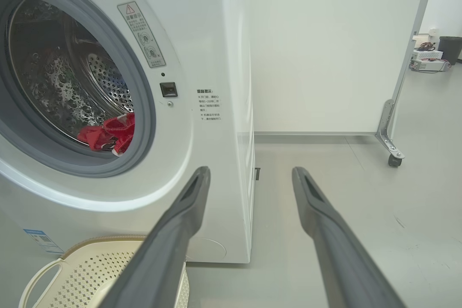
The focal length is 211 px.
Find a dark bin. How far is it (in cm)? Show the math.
Location: (452, 48)
Edges: (439, 42), (460, 52)
Apparent span = √((460 − 439)² + (52 − 42)²) = 23 px
Actual span ≈ 23.8 cm
Distance = focal length × actual span / apparent span = 211 × 23.8 / 23 = 218.3 cm
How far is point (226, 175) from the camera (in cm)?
34.2
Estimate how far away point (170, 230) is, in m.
0.068
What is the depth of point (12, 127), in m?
0.347
